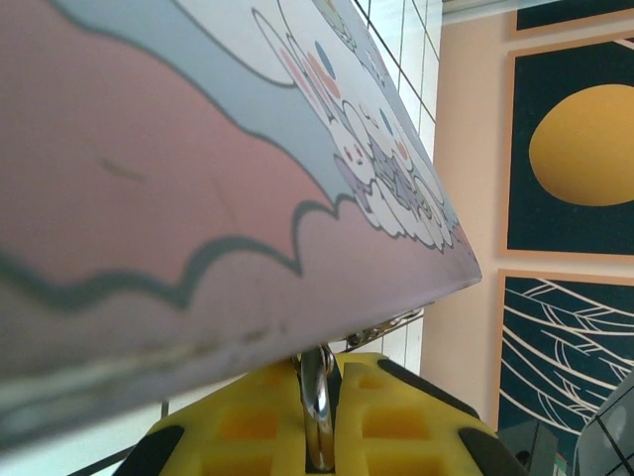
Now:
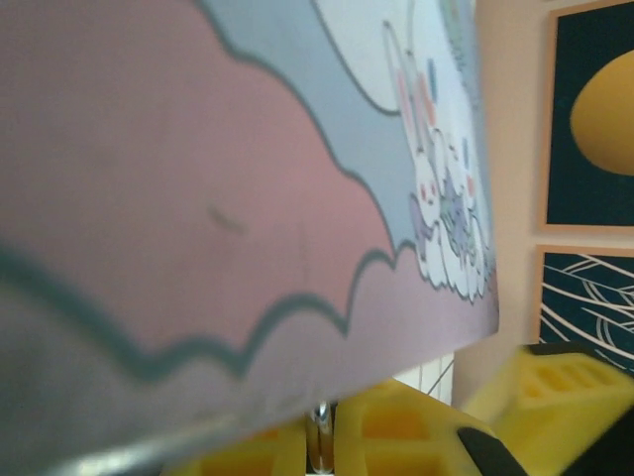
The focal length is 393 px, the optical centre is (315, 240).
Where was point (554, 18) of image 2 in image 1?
[512, 58]
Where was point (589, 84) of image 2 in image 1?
[545, 119]
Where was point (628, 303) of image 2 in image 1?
[583, 326]
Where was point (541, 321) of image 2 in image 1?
[503, 343]
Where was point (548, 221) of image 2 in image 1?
[509, 246]
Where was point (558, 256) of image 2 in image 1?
[518, 280]
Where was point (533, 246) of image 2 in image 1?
[495, 270]
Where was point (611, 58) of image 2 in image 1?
[563, 96]
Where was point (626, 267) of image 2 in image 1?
[581, 291]
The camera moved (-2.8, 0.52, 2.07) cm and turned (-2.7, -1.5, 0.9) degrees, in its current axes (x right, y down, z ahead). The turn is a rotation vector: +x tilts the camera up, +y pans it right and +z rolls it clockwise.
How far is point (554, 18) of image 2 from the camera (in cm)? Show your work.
Match in image 1: (512, 58)
Lens distortion: small
Without the rotation = (512, 58) rotated by (2.7, 1.5, -0.9) degrees = (527, 29)
Parallax in x = 527 - 554 = -27 px
Pixels from centre = 527 - 315 = 212 px
Depth = (focal length * move right - pixels from centre * move ahead) / parallax = (393 * (-2.8) - 212 * 2.07) / (-27) = (-1100.4 - 438.84) / (-27) = -1539.24 / (-27) = 57.0 cm
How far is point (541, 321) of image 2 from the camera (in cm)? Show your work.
Match in image 1: (503, 343)
Lens distortion: small
Without the rotation = (503, 343) rotated by (2.7, 1.5, -0.9) degrees = (515, 322)
Parallax in x = 515 - 541 = -26 px
Pixels from centre = 515 - 315 = 200 px
Depth = (focal length * move right - pixels from centre * move ahead) / parallax = (393 * (-2.8) - 200 * 2.07) / (-26) = (-1100.4 - 414) / (-26) = -1514.4 / (-26) = 58.2 cm
